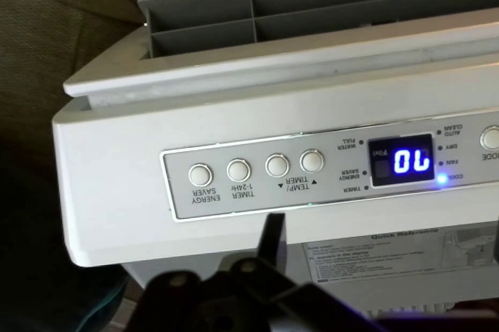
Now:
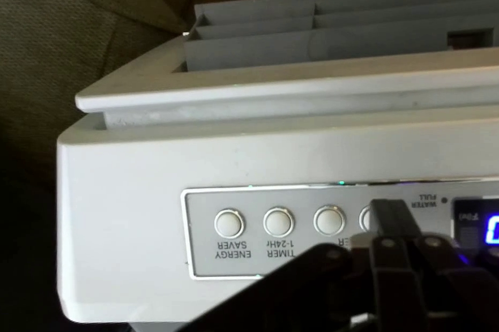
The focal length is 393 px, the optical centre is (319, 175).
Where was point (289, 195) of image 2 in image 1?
[245, 149]
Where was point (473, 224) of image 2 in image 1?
[384, 158]
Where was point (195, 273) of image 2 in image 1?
[177, 217]
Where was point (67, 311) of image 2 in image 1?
[74, 259]
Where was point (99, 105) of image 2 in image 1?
[84, 90]
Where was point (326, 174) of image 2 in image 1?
[272, 130]
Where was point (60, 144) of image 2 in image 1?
[55, 124]
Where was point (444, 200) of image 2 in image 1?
[360, 142]
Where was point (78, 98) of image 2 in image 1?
[66, 85]
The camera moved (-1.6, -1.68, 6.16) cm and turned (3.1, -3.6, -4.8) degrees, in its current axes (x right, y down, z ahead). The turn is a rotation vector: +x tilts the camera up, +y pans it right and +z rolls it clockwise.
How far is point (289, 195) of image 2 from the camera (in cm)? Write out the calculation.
In image 1: (245, 149)
Lens distortion: small
Without the rotation = (245, 149) rotated by (-3.1, 3.6, 4.8) degrees = (272, 165)
Shift in y = 165 - 195 = -30 px
Pixels from centre = 165 - 175 = -10 px
Depth = (focal length * move down - pixels from centre * move ahead) / shift = (393 * (-1.68) - (-10) * 6.16) / (-30) = (-660.24 - (-61.6)) / (-30) = -598.64 / (-30) = 20.0 cm
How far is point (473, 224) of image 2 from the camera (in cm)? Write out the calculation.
In image 1: (384, 158)
Lens distortion: small
Without the rotation = (384, 158) rotated by (-3.1, 3.6, 4.8) degrees = (410, 186)
Shift in x = 410 - 473 = -63 px
Pixels from centre = 410 - 319 = 91 px
Depth = (focal length * move right - pixels from centre * move ahead) / shift = (393 * (-1.6) - 91 * 6.16) / (-63) = (-628.8 - 560.56) / (-63) = -1189.36 / (-63) = 18.9 cm
